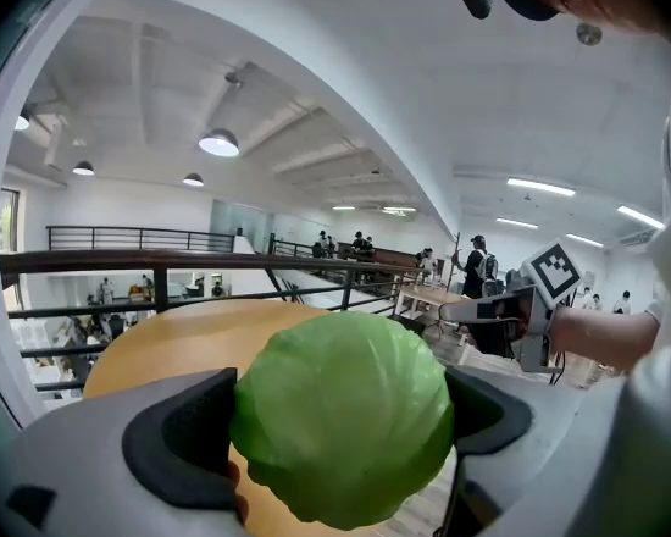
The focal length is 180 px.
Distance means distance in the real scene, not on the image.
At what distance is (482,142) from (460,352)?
3.653 metres

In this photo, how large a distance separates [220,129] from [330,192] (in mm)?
5273

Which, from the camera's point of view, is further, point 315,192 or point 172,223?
point 315,192

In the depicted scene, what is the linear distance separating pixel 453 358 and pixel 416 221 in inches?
197.69

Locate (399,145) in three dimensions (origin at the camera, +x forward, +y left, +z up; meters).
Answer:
(1.682, -0.657, 1.289)

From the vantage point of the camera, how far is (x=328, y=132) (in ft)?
11.766

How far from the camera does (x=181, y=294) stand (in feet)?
15.000

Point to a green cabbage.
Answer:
(343, 414)

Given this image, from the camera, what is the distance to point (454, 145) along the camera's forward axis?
2.854 metres

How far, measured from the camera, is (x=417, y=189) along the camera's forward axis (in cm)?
239.6

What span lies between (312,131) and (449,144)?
113.12 inches

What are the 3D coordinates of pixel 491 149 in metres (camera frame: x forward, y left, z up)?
(2.524, -2.907, 2.304)

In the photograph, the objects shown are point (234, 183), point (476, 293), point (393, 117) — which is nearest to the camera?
point (393, 117)

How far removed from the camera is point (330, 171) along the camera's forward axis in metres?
5.379

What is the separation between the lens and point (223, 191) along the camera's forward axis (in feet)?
16.615

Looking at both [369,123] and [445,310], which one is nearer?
[445,310]

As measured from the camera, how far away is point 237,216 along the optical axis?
19.195 feet

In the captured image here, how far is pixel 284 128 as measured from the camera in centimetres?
362.0
